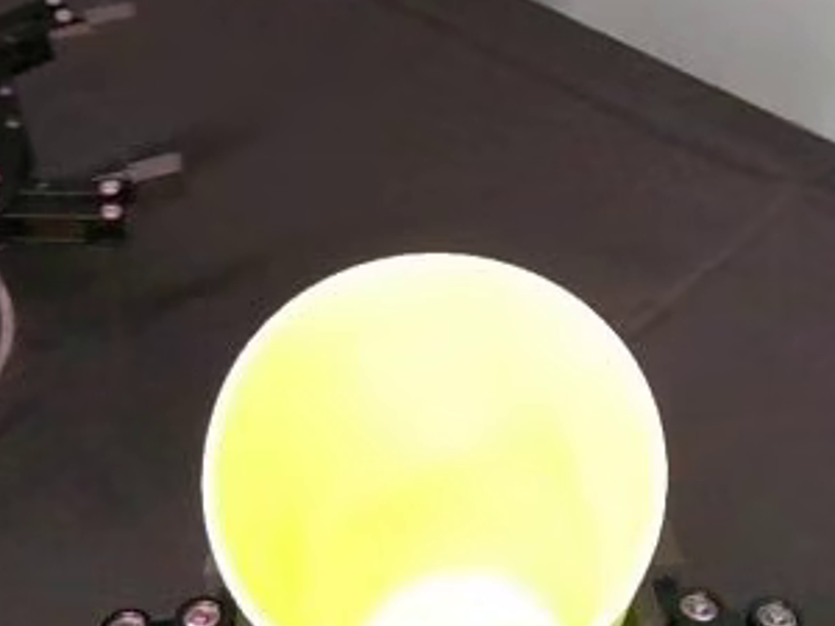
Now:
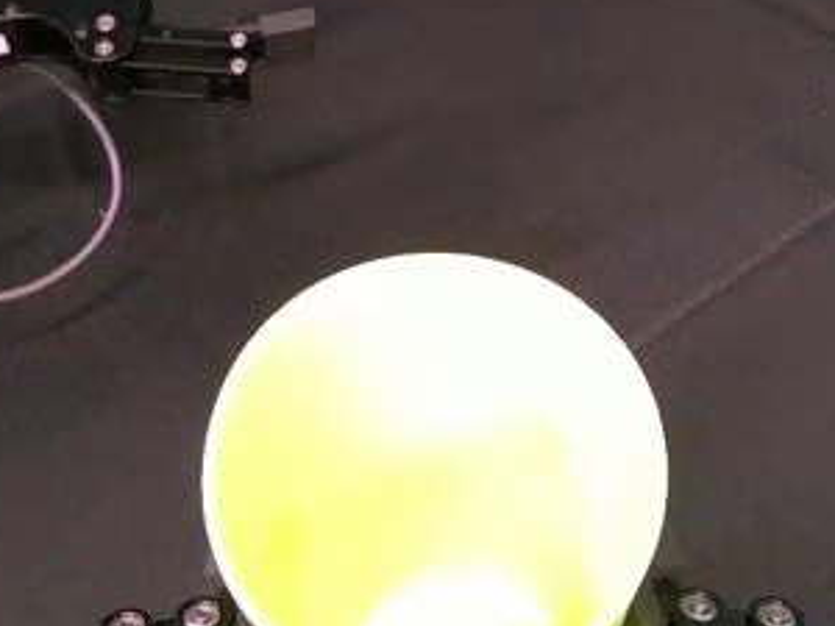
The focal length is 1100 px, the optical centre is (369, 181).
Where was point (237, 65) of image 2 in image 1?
[110, 211]
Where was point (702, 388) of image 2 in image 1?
hidden
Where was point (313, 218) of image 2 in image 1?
[198, 341]
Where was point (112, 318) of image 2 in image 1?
[10, 450]
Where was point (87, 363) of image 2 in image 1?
out of view
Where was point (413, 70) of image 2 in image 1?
[291, 194]
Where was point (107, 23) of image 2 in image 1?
out of view
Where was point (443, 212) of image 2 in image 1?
hidden
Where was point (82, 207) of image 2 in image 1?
out of view
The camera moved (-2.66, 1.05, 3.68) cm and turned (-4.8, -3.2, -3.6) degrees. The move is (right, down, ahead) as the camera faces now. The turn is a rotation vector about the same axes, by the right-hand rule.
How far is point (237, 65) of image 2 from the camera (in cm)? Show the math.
Match in image 1: (110, 211)
Lens distortion: small
Without the rotation = (110, 211) rotated by (4.8, 3.2, 3.6) degrees = (175, 105)
Disparity in x = 175 − 237 = -62 px
Pixels from centre = 175 − 369 = -194 px
Depth = (focal length × move right − pixels from centre × move ahead) / disparity = (1100 × (-2.66) − (-194) × 3.68) / (-62) = (-2926 − (-713.92)) / (-62) = -2212.08 / (-62) = 35.7 cm
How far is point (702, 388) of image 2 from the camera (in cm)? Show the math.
Match in image 1: hidden, so can't triangulate
Depth by eye ≈ 36.0 cm
